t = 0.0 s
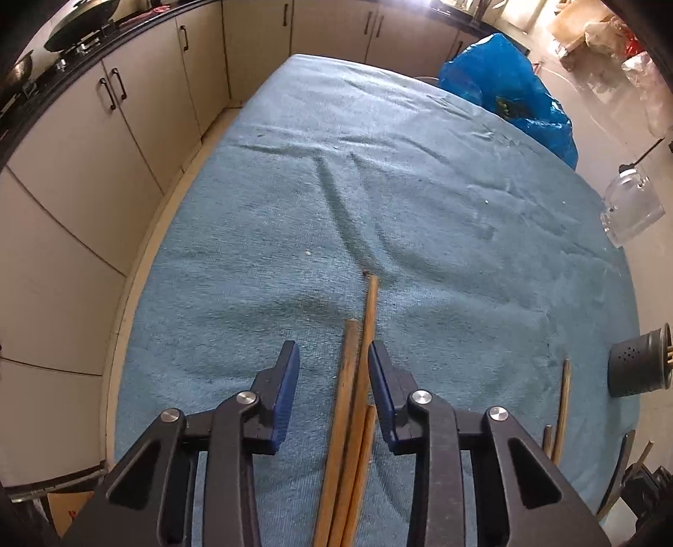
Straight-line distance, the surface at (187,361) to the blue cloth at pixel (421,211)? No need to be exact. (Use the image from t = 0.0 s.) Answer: 187 millimeters
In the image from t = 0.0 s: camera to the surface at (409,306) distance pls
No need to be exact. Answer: 155 millimeters
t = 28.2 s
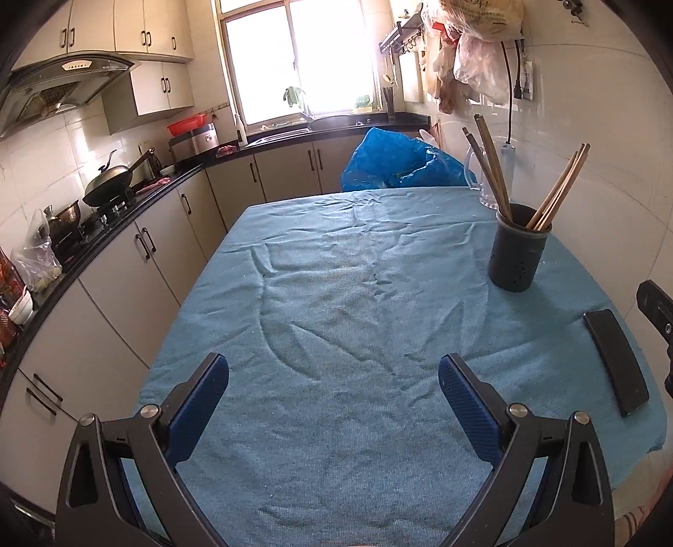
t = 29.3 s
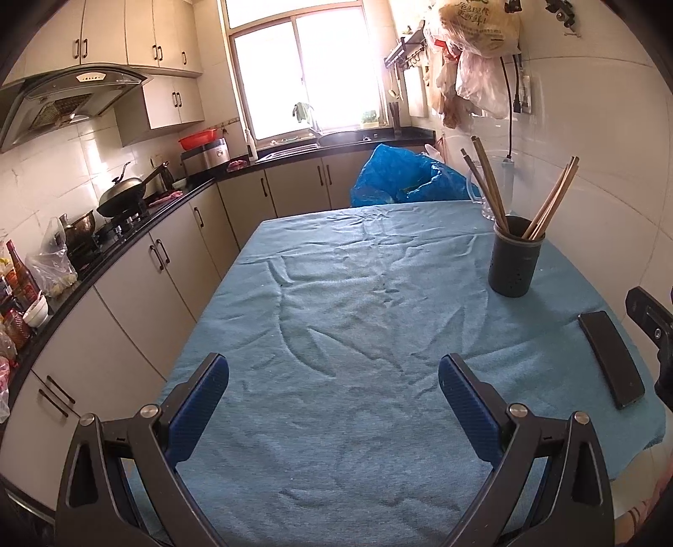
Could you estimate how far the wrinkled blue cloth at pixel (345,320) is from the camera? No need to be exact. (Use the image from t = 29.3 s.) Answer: 349 millimeters
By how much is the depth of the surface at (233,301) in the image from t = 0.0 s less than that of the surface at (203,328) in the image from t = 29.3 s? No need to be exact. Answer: 232 millimeters
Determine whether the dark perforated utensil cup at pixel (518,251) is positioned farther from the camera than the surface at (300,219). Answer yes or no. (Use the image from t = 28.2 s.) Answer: no
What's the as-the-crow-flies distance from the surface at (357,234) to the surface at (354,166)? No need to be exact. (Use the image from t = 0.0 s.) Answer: 63 millimeters
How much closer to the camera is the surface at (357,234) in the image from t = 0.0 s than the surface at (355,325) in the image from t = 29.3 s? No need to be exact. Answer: 173 millimeters
